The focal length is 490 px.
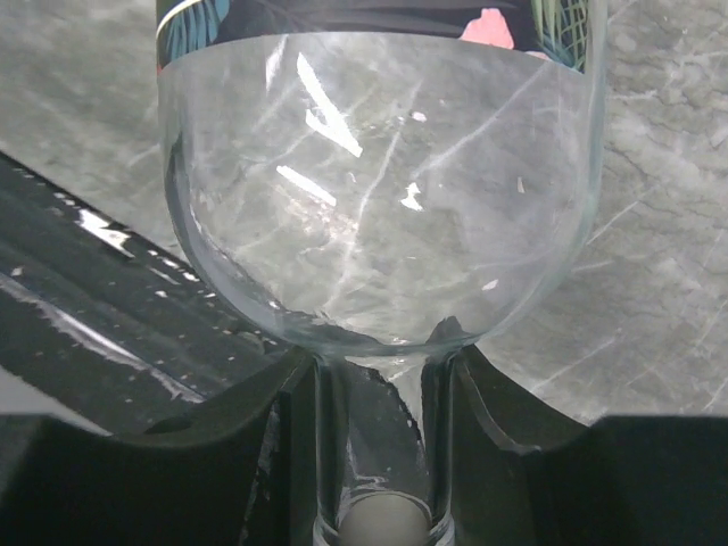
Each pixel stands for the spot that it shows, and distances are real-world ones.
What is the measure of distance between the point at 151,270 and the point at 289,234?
0.716 feet

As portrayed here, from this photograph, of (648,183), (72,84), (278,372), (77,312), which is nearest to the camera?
(278,372)

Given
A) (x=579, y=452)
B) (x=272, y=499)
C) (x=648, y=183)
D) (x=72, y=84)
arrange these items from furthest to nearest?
(x=72, y=84) → (x=648, y=183) → (x=272, y=499) → (x=579, y=452)

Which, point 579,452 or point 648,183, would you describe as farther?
point 648,183

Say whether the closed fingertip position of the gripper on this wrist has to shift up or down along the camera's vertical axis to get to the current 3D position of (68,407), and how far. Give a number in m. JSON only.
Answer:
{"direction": "down", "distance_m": 0.064}

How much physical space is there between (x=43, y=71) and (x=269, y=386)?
0.889 ft

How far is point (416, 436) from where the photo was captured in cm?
11.3

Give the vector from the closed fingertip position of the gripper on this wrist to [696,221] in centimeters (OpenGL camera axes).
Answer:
(15.1, 4.3, -7.2)

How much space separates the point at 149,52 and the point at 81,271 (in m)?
0.128

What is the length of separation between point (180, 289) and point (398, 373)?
208mm

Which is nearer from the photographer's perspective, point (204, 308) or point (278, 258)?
point (278, 258)

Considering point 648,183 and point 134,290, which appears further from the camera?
point 134,290

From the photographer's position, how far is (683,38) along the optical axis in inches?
8.17

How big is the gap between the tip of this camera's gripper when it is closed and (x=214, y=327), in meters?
0.165

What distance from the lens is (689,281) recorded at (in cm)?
22.8

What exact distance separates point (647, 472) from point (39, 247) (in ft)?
1.112

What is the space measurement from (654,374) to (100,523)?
0.262m

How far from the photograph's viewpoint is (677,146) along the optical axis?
0.712 ft

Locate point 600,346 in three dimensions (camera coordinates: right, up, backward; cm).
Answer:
(12.1, -3.8, -24.3)

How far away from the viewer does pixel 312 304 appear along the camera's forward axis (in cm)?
10.0

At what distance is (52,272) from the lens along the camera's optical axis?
30.0 centimetres

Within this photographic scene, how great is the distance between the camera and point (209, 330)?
28.7 cm

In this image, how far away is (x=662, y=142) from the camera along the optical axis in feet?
0.716

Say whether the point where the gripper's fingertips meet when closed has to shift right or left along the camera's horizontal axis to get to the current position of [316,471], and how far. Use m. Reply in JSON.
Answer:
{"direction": "left", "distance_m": 0.018}

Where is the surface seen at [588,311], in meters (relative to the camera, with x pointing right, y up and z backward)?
(0.114, -0.019, -0.241)

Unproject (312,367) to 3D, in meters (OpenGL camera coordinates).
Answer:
(-0.011, -0.021, -0.111)

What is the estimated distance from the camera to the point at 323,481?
4.84 inches
